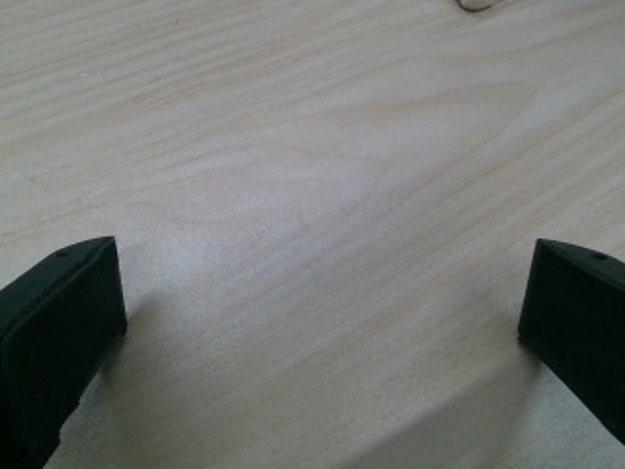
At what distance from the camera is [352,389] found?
96 mm

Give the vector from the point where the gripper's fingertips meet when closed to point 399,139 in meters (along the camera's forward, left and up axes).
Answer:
(0.013, -0.023, 0.036)

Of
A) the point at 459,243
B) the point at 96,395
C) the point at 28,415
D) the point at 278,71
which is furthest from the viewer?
the point at 278,71

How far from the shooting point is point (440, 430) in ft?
0.308

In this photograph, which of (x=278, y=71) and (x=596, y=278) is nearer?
(x=596, y=278)

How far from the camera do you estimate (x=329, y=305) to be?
0.342ft

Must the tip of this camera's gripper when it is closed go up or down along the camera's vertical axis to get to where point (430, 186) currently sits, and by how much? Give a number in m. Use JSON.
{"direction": "up", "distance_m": 0.021}

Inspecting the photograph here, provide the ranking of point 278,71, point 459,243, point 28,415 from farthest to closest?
point 278,71 → point 459,243 → point 28,415

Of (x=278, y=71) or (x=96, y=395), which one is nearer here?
(x=96, y=395)

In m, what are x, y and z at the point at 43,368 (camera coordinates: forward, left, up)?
(0.061, 0.041, -0.020)

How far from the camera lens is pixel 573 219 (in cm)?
11.9

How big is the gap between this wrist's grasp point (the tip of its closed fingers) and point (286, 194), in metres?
0.021

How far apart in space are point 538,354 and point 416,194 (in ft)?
0.160

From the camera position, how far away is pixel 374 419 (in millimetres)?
94

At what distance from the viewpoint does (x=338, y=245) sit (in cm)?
11.2

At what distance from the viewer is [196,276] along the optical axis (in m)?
0.105

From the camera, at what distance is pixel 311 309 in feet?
0.340

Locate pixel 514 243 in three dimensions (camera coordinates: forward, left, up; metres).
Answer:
(0.115, -0.053, -0.002)

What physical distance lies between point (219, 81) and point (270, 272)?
0.067 metres

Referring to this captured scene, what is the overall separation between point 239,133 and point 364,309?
6.2cm

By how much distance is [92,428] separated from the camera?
0.089 metres

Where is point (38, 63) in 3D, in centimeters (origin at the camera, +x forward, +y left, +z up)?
(13.2, 9.0, 5.6)

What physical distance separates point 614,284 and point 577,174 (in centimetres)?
7.0

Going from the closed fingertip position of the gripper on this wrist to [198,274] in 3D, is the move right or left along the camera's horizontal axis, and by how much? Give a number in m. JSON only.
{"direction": "left", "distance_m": 0.031}

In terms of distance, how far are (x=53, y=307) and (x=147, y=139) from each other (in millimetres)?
71
